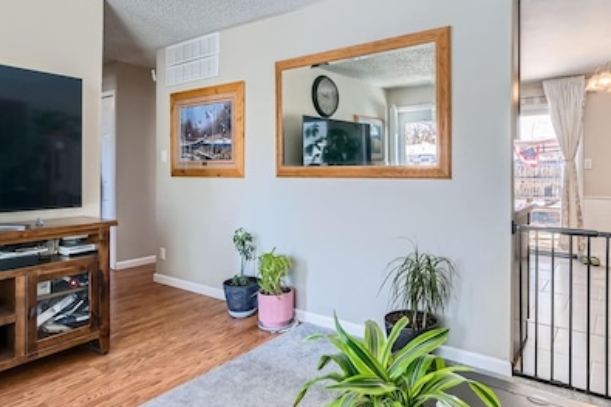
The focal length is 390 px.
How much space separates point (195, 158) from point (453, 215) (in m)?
2.67

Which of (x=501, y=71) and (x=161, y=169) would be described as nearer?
(x=501, y=71)

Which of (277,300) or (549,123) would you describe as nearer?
(277,300)

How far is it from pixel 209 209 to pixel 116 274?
1.73 m

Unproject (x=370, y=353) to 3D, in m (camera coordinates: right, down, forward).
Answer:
(0.16, 0.35, 0.94)

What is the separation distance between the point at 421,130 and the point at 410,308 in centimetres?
120

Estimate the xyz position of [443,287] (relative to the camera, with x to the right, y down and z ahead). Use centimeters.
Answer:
(92, 54, 250)

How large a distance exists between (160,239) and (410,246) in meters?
2.95

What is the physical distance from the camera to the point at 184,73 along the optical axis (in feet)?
13.5

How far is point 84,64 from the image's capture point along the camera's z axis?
3.12 metres

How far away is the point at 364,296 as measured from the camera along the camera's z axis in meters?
2.94

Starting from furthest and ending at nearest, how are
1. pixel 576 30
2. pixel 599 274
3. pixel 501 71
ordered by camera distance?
pixel 599 274, pixel 576 30, pixel 501 71

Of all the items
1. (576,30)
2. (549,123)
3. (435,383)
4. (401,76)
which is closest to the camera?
(435,383)

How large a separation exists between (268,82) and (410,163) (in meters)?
1.51

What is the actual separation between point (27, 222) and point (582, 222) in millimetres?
5834

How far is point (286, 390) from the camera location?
7.37ft

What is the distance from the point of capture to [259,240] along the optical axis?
3.59 metres

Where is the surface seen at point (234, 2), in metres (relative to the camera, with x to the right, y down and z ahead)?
(-0.55, -1.63, 3.11)

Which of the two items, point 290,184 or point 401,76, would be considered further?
point 290,184

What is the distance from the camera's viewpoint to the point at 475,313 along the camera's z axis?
2406 millimetres

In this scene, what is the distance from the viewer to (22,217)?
9.54ft

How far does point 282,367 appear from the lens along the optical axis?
2.51 m

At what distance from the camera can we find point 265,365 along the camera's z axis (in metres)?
2.55
